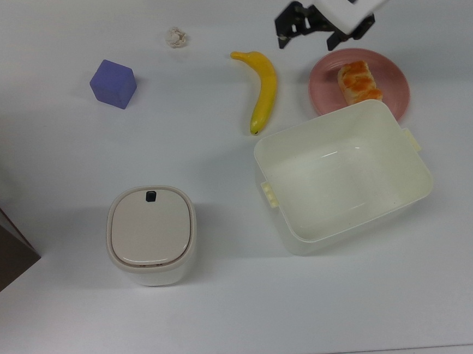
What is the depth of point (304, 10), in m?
0.723
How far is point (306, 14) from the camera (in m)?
0.731
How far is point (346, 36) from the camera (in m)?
0.794
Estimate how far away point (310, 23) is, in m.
0.745
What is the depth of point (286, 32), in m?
0.770
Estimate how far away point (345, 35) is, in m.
0.781
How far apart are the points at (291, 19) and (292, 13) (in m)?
0.009
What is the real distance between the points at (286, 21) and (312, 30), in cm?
4.6
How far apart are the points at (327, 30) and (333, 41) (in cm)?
6.2
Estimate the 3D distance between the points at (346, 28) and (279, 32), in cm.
15.1
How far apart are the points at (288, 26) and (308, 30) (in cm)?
3.3
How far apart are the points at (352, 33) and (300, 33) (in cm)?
10.1
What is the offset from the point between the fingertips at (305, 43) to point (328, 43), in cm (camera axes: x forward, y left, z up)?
1.1, -4.2, 0.4
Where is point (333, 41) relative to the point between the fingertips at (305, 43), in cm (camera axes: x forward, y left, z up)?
-0.5, -4.7, 0.4
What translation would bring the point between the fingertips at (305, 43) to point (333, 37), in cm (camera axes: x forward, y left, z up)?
-0.5, -4.7, 1.0
